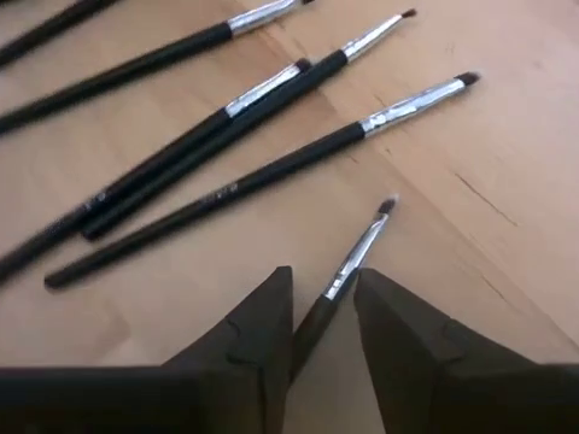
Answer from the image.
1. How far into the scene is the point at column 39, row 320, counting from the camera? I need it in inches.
The camera's distance to the point at column 39, row 320 comes out to 4 in.
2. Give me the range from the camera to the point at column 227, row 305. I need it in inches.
The point at column 227, row 305 has a depth from the camera of 4 in.
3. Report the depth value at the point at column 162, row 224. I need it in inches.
The estimated depth of the point at column 162, row 224 from the camera is 4 in.
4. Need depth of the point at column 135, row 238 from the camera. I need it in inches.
From the viewpoint of this photo, the point at column 135, row 238 is 4 in away.
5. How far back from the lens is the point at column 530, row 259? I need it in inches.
The point at column 530, row 259 sits 5 in from the camera.
